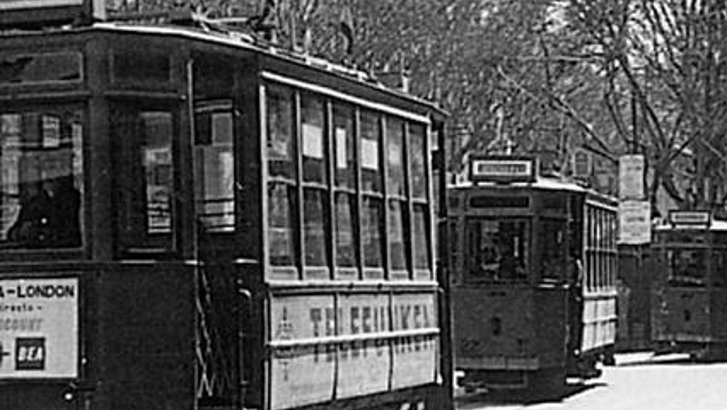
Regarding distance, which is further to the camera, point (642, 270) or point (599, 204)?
point (642, 270)

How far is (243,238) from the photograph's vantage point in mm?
11945

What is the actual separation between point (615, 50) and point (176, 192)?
37726 mm

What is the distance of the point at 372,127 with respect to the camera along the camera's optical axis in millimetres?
14420

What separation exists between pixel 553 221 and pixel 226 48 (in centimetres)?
1331

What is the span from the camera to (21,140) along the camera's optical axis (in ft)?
37.2

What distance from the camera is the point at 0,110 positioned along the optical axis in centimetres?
1134

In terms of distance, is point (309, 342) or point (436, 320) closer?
point (309, 342)

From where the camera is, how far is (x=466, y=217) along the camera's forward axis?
80.9ft

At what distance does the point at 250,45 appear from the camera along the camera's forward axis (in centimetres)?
1219

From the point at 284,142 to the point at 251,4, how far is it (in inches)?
1087

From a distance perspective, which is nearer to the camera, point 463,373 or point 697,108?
point 463,373

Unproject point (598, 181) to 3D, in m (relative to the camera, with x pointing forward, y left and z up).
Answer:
(68.09, -8.98, 0.88)

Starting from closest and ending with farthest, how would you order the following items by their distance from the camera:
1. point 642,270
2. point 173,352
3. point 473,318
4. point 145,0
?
point 173,352, point 473,318, point 145,0, point 642,270

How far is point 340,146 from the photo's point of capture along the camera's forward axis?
13633 millimetres

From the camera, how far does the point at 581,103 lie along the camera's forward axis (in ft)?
178

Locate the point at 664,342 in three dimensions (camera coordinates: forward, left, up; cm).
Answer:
(3760, -637, -291)

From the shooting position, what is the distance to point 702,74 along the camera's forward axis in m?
48.1

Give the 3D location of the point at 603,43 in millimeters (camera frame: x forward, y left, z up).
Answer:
(48086, -6465, 4349)

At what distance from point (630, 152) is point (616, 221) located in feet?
66.7

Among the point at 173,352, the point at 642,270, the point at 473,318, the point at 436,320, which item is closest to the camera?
the point at 173,352

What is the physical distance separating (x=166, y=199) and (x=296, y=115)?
5.36 feet

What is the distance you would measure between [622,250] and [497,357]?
18576 millimetres
